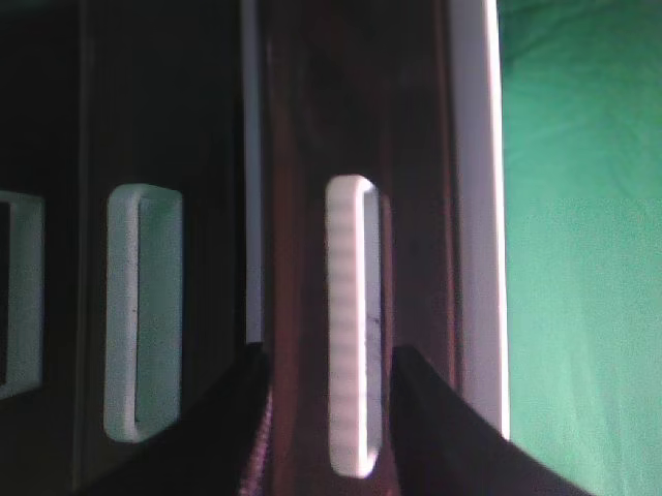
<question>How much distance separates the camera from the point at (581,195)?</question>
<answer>roughly 15.2 inches</answer>
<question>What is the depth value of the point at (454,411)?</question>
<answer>roughly 3.4 inches</answer>
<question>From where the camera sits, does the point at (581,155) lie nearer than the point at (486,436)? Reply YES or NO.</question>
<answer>NO</answer>
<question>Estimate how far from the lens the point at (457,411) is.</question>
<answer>roughly 3.4 inches</answer>
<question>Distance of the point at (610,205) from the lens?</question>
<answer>roughly 15.0 inches</answer>
